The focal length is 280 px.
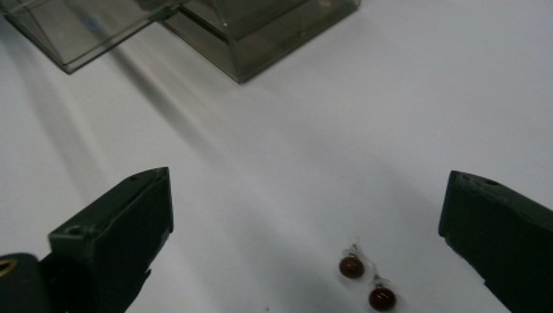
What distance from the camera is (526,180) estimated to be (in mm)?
149

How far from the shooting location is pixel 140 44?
0.830 ft

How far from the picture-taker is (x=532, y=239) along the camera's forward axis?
0.205 ft

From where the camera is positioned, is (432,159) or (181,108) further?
(181,108)

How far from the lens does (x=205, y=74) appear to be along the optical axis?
8.70 inches

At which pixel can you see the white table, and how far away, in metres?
(393,98), 0.189 metres

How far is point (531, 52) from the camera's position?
7.83 inches

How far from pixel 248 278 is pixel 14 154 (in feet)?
0.623

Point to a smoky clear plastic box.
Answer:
[261, 26]

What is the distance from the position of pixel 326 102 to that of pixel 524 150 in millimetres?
116

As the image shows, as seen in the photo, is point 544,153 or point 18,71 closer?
point 544,153

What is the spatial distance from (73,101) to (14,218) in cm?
9.6

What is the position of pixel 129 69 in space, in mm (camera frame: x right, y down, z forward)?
(-122, -72, 235)

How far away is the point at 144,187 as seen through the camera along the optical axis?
6.7cm

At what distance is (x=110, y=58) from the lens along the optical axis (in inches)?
9.72

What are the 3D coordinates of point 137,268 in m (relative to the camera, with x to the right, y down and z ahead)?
(-0.031, 0.025, 0.063)

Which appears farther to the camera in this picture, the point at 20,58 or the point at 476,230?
the point at 20,58

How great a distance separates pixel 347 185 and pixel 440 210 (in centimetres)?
4.8

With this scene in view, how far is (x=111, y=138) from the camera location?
196mm
